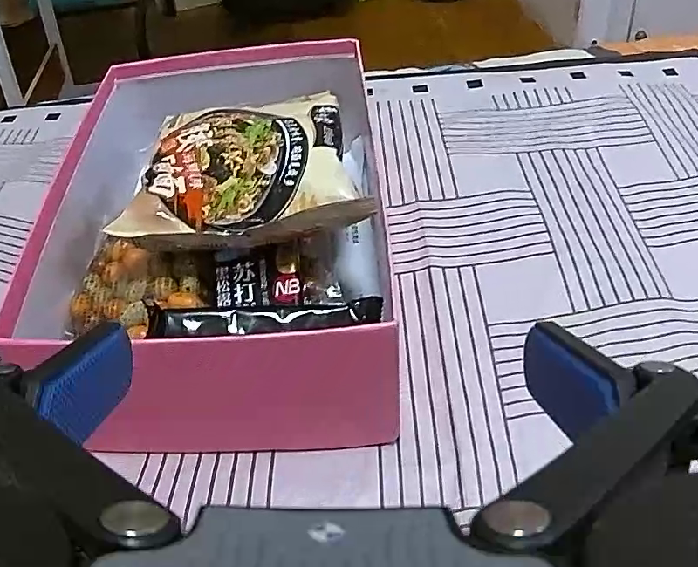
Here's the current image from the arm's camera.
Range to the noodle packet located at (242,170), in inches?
15.1in
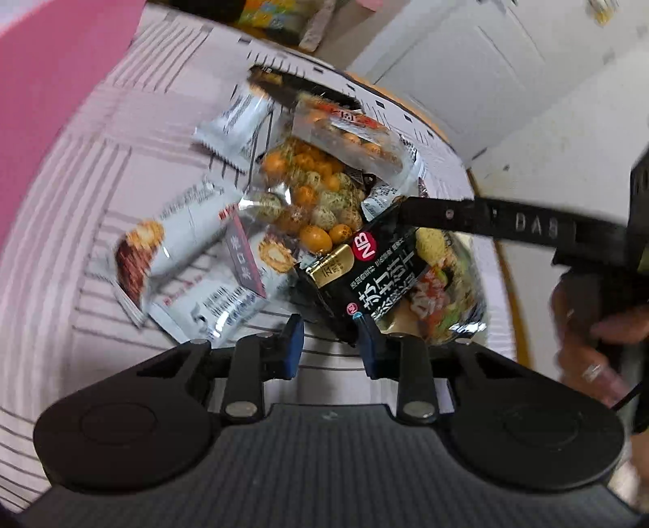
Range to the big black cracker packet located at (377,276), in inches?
7.0in
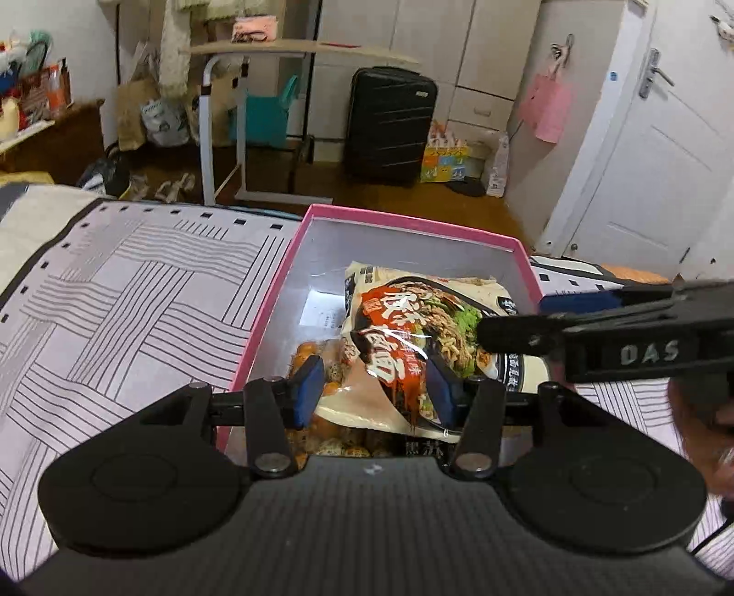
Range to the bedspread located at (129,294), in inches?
12.4in
